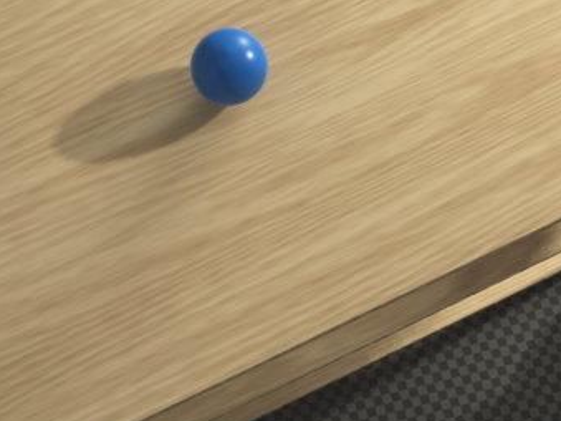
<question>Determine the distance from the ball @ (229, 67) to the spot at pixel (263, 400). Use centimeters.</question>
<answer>46 cm</answer>
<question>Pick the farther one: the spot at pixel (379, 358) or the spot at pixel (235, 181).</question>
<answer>The spot at pixel (379, 358)</answer>
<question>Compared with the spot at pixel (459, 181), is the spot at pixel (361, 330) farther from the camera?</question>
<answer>Yes</answer>
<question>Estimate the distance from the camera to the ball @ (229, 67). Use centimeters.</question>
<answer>56 cm</answer>
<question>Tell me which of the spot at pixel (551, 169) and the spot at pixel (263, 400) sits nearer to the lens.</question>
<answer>The spot at pixel (551, 169)</answer>
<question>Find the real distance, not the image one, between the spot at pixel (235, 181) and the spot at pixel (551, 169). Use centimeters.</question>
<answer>17 cm</answer>
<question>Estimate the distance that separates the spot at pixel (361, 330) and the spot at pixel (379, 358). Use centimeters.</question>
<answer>21 cm</answer>
